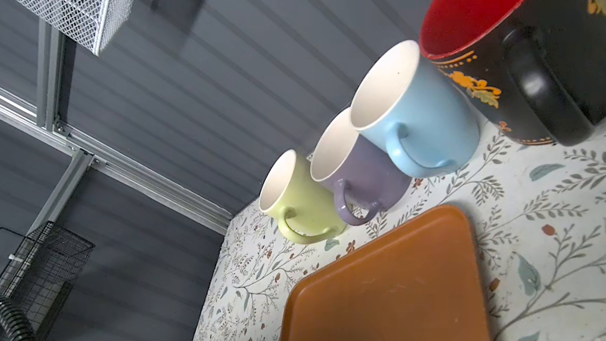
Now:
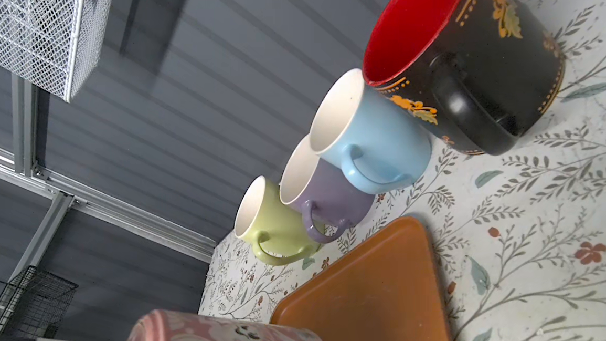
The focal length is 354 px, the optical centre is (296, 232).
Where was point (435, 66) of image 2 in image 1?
[511, 41]
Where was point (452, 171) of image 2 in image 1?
[502, 160]
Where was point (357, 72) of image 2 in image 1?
[411, 44]
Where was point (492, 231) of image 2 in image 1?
[547, 229]
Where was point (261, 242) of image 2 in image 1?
[287, 218]
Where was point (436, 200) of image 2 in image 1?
[482, 191]
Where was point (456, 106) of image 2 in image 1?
[534, 87]
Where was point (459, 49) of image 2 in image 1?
[541, 23]
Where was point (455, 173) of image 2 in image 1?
[506, 163]
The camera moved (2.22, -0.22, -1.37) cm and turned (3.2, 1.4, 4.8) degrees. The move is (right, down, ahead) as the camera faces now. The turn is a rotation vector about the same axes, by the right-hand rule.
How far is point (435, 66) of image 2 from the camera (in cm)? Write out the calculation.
Same point in image 1: (511, 41)
Lens distortion: small, but non-square pixels can throw off triangulation
Depth by eye ≈ 23.1 cm
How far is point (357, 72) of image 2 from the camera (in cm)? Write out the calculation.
Same point in image 1: (411, 44)
Lens distortion: small, but non-square pixels can throw off triangulation
Depth by eye ≈ 33.1 cm
